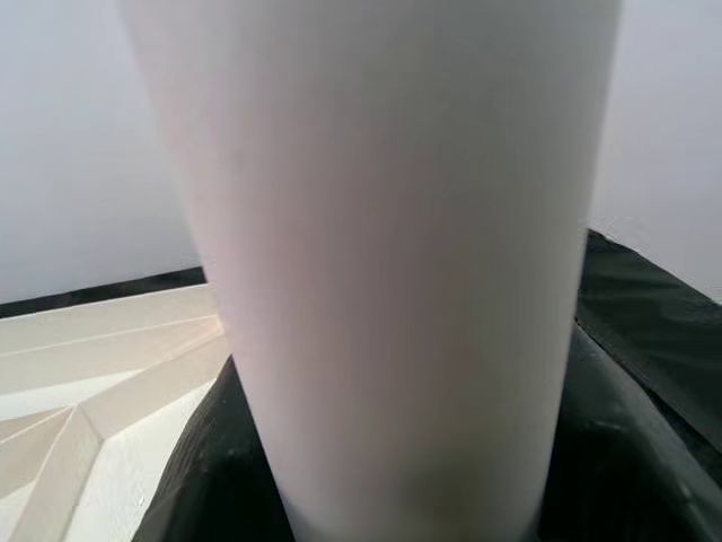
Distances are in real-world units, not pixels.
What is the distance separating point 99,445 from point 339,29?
328 millimetres

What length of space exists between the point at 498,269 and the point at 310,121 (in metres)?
0.025

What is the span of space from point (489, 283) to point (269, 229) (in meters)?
0.024

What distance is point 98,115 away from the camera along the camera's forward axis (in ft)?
1.243

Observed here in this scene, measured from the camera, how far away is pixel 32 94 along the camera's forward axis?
1.202 feet

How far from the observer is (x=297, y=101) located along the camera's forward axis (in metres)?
0.042

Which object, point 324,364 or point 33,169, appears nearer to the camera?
point 324,364

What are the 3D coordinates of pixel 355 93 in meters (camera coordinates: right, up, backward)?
(-0.001, 0.016, -0.041)

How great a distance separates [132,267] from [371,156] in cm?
43.5

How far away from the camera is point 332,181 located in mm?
45

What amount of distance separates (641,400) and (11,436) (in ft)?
1.187

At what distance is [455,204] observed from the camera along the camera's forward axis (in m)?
0.045

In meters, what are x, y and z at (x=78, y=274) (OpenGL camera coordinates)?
(-0.261, -0.008, -0.418)

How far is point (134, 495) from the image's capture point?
0.840 feet

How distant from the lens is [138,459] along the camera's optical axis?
0.275 meters

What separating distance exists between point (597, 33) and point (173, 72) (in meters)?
0.041

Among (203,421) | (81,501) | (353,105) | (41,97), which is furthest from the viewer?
(41,97)

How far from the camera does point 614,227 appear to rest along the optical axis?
47.1cm

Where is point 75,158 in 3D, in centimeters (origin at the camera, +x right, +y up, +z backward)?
(-24.5, 9.2, -38.8)

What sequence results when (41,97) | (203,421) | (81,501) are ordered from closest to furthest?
(203,421) → (81,501) → (41,97)

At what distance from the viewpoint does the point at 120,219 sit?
408 millimetres

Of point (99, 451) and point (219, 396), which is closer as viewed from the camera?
point (219, 396)

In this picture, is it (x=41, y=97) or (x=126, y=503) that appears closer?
(x=126, y=503)
